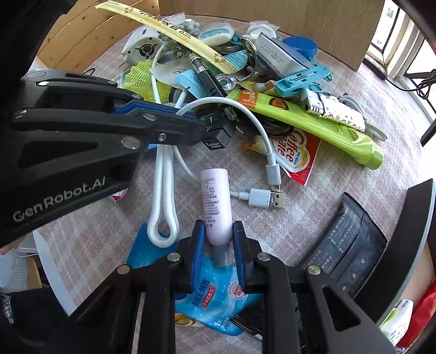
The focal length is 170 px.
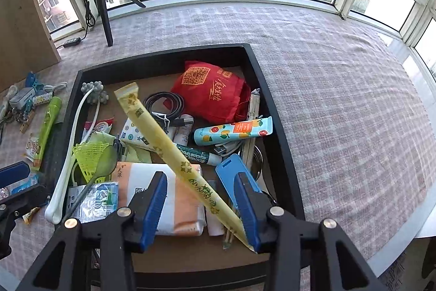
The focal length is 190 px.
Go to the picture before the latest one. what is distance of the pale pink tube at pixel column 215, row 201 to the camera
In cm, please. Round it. Somewhere near 11 cm.
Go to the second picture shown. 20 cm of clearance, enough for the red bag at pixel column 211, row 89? yes
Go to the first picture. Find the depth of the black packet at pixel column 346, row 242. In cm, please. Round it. 10 cm.
